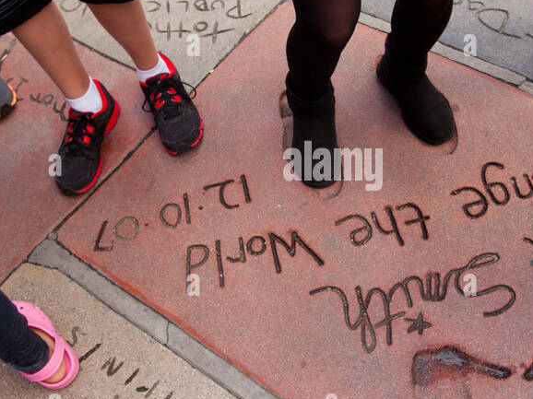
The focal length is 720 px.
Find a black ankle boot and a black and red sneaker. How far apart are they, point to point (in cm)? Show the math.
Black ankle boot: at (315, 135), depth ~ 141.0 cm
Black and red sneaker: at (85, 146), depth ~ 148.7 cm
Gap in the image plane ~ 47.5 cm
Depth gap = 148.7 - 141.0 = 7.7 cm
Straight-line distance = sqrt(gap in the image plane**2 + depth gap**2) = sqrt(47.5**2 + 7.7**2) = 48.1 cm
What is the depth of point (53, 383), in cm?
123.5
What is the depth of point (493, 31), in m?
1.657
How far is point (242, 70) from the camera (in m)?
1.658
